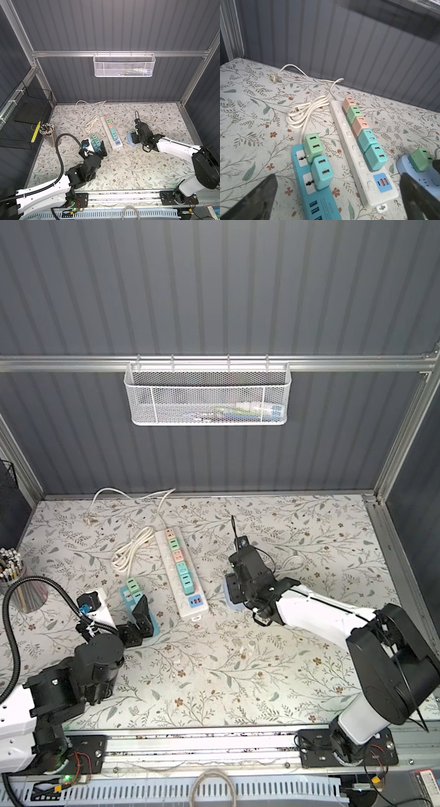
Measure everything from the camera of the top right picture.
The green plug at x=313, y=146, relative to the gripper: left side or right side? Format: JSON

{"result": "left"}

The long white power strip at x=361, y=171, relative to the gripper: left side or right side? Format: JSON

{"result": "right"}

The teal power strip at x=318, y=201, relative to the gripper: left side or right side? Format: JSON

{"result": "left"}

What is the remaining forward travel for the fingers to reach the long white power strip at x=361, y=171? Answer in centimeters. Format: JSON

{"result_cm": 12.7}

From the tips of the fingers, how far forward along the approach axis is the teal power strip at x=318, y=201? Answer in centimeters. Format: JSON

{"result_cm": 6.2}

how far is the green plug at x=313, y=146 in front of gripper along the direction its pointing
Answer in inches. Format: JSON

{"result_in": 4.7}

